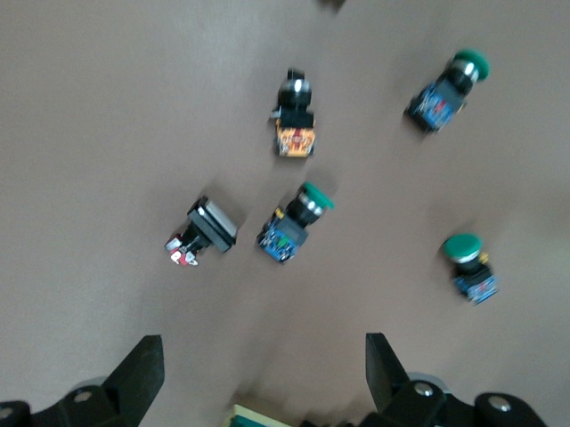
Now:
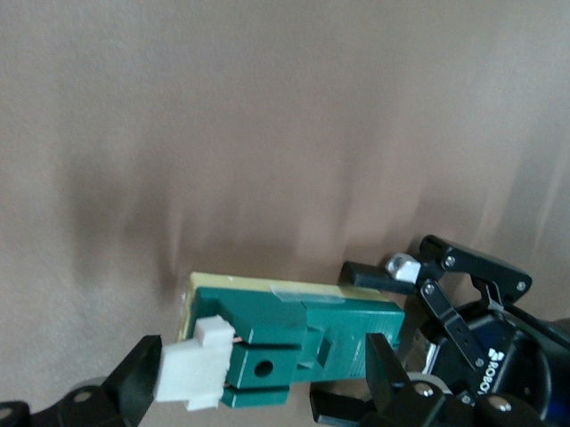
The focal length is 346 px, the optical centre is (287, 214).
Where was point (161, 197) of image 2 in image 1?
[236, 372]
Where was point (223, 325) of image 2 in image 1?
out of view
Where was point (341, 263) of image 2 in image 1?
[303, 419]
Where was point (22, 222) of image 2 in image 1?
[185, 369]
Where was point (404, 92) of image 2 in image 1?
[357, 352]
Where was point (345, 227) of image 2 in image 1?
[310, 403]
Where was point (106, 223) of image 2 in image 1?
[212, 376]
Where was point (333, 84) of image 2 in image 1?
[322, 344]
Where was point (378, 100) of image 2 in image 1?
[342, 353]
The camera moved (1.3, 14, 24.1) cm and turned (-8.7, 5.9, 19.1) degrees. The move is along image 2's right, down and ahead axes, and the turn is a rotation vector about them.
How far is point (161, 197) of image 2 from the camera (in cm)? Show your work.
In image 1: (236, 372)
Lens distortion: small
Corrected for the turn = (236, 372) rotated by (8.7, -5.9, -19.1) degrees = (248, 328)
Parallax in y = 328 - 197 = 131 px
Pixels from centre = 328 - 214 = 114 px
Depth = (focal length · move down - pixels from centre · move ahead) / parallax = (346 · 14 - 114 · 24.1) / 131 = (4844 - 2747.4) / 131 = 2096.6 / 131 = 16.0 cm
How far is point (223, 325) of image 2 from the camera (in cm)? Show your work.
In image 1: out of view, so can't triangulate
Depth by eye ≈ 13.9 cm
